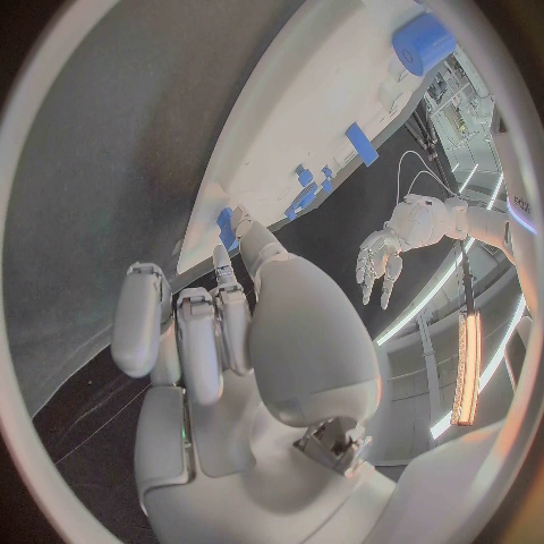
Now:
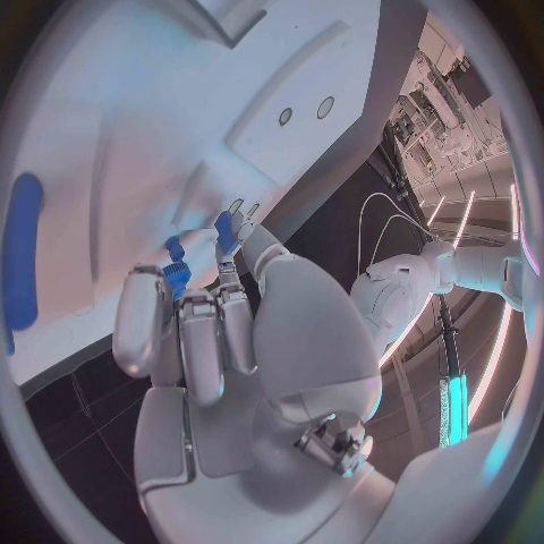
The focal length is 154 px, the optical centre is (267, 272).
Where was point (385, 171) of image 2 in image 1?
[419, 134]
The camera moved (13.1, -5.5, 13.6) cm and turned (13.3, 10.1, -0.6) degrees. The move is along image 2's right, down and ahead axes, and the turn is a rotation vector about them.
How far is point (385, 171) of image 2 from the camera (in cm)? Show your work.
Same point in image 1: (419, 134)
Lens distortion: too large to triangulate
Depth by eye ≈ 50.3 cm
